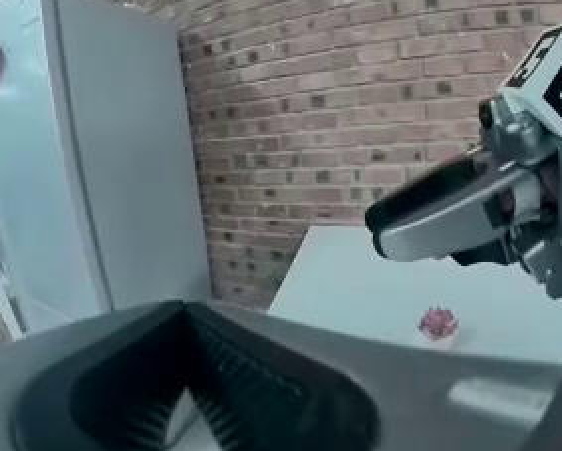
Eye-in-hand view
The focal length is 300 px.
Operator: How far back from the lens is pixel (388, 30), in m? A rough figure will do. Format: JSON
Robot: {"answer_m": 0.76}
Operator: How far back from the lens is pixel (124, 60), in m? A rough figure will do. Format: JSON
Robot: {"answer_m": 0.62}
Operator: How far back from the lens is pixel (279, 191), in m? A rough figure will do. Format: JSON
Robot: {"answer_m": 1.05}
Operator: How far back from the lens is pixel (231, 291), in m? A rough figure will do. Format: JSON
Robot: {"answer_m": 1.28}
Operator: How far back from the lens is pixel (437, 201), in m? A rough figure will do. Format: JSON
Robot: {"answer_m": 0.19}
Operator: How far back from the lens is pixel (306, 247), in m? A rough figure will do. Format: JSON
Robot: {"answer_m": 0.93}
